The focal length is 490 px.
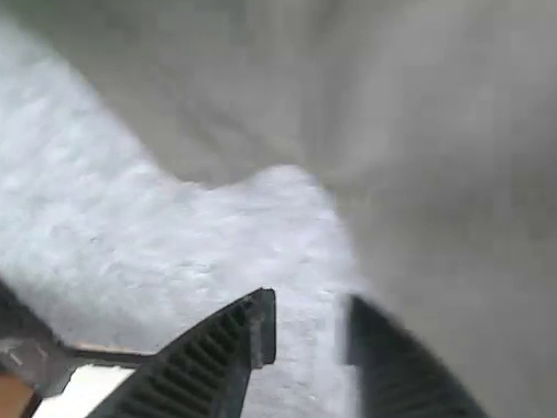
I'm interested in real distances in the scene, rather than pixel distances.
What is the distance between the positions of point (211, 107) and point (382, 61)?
62mm

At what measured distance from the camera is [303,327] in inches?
9.00

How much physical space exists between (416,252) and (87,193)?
0.444ft

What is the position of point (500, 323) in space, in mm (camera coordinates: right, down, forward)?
(98, 51, 213)

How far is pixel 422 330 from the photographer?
22.1cm

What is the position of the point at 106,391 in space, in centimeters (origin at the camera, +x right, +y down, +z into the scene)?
(-8.4, 8.9, 24.7)

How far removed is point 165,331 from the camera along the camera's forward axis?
0.240 metres

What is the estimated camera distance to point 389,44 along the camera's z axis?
0.162 m

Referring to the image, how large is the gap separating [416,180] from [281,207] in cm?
5.4

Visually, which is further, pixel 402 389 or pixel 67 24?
pixel 67 24

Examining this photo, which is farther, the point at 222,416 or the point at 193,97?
the point at 193,97

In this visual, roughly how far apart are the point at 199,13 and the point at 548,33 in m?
0.111

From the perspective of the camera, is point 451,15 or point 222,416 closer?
point 222,416

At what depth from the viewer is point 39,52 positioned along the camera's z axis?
17.8cm

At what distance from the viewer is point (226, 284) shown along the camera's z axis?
0.221 meters

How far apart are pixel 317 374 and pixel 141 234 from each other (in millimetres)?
109

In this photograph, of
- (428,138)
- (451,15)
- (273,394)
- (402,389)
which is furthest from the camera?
(273,394)

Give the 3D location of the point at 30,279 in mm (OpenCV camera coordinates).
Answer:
(-113, 32, 234)

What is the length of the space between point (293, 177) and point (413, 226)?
0.051 metres

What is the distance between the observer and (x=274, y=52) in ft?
0.551

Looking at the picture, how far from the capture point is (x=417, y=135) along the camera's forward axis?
0.175m

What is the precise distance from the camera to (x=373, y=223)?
19.6 cm

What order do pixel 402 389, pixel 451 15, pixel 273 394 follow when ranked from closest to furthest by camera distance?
1. pixel 402 389
2. pixel 451 15
3. pixel 273 394
